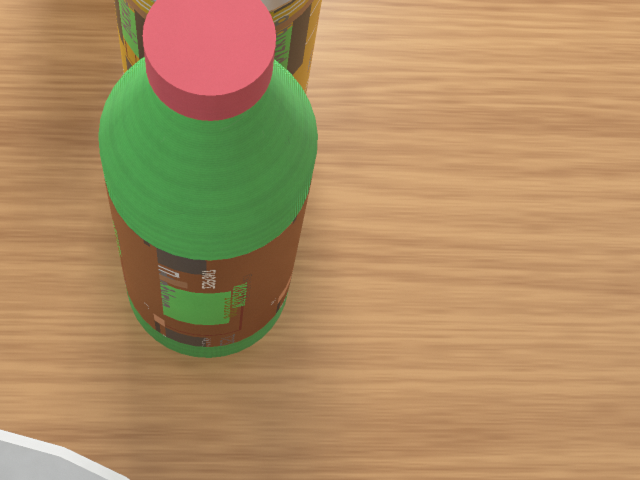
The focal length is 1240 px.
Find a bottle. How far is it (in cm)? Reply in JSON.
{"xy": [208, 175], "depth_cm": 30.4}
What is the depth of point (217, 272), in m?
0.346
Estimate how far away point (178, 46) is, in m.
0.278
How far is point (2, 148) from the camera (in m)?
0.455
